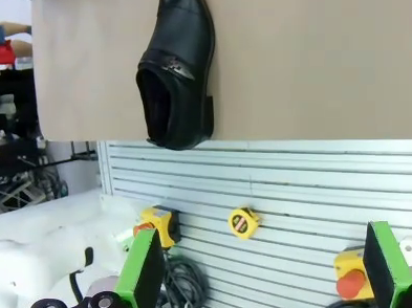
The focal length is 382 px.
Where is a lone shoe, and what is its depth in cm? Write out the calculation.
Position in the image: (178, 59)
Endpoints: (141, 59), (212, 59)
Span in pixels = 212 - 141 = 71 px
Physical span ≈ 10.4 cm
Distance from the camera = focal length · physical span / span in pixels = 382 · 10.4 / 71 = 56.0 cm
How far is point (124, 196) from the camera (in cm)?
97.7
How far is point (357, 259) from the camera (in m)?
0.570
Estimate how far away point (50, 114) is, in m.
0.891
